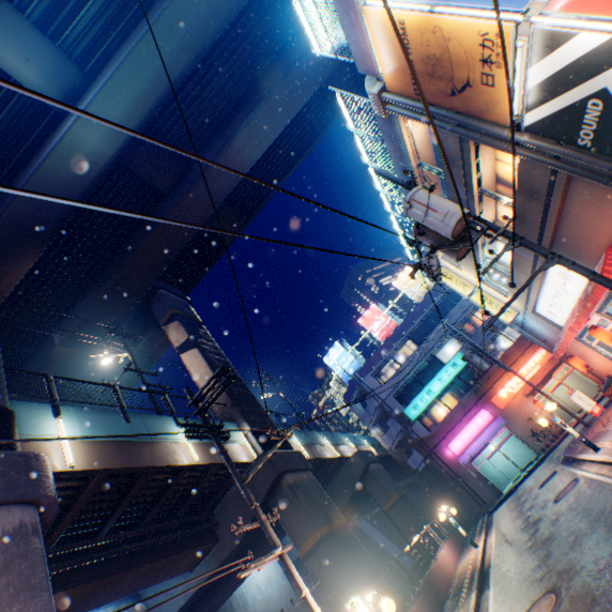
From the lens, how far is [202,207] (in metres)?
24.0

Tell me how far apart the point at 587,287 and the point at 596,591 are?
9.30 metres

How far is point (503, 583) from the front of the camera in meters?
10.7

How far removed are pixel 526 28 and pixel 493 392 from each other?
28.9 meters

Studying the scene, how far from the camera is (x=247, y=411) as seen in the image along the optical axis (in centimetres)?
1950

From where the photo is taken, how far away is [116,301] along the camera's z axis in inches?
949

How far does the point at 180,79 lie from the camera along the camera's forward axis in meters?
18.9

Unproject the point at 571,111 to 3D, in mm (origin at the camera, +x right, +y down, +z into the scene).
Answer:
(5673, -4134, 7296)

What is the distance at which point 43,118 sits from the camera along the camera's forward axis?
697 inches

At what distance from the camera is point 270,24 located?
21.4 meters

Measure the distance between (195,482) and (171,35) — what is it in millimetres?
21783

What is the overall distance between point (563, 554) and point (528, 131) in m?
10.8

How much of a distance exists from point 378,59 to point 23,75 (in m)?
16.8

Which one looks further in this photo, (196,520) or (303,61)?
(303,61)

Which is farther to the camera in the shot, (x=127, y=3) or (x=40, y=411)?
(x=127, y=3)

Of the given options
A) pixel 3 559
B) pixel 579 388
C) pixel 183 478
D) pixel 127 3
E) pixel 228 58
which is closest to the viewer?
pixel 3 559

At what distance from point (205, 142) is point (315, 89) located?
27.8 feet

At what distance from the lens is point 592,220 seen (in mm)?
10080

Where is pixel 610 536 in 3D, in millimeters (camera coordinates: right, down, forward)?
(6616, 5020, 7326)

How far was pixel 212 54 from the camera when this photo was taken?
67.4 feet

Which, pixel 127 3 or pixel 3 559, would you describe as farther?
pixel 127 3

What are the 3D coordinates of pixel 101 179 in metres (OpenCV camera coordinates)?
(-11.46, -7.07, 19.34)

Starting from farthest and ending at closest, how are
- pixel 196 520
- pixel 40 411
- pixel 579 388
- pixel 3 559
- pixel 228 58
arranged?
1. pixel 579 388
2. pixel 228 58
3. pixel 196 520
4. pixel 40 411
5. pixel 3 559
